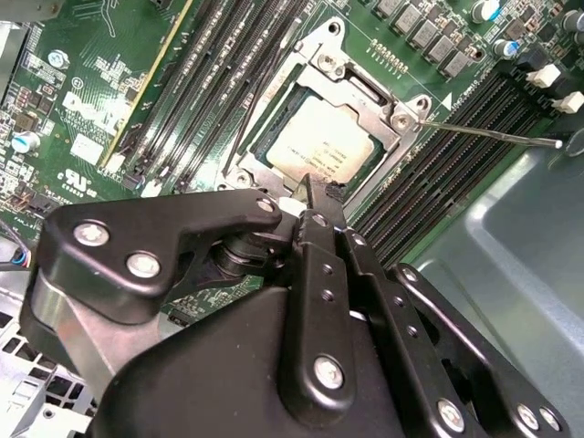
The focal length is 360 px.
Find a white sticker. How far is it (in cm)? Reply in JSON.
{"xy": [84, 148], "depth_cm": 18.0}
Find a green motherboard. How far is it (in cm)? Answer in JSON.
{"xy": [124, 127], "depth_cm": 14.4}
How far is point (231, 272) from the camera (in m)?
0.114
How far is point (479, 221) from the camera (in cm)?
19.8
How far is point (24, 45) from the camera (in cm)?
15.8
